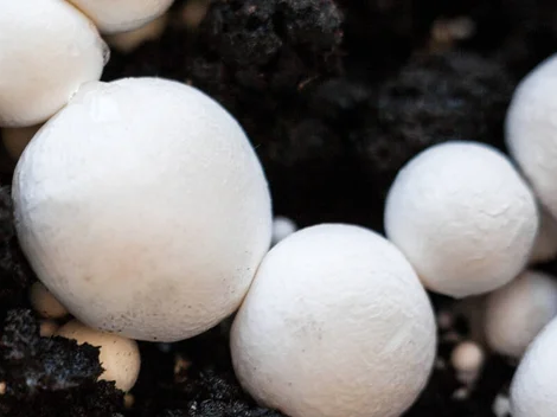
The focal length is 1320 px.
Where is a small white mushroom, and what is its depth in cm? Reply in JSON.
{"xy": [143, 209], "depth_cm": 18.5}
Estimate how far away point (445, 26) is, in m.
0.231
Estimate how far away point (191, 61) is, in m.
0.212
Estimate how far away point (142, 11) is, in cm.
19.9
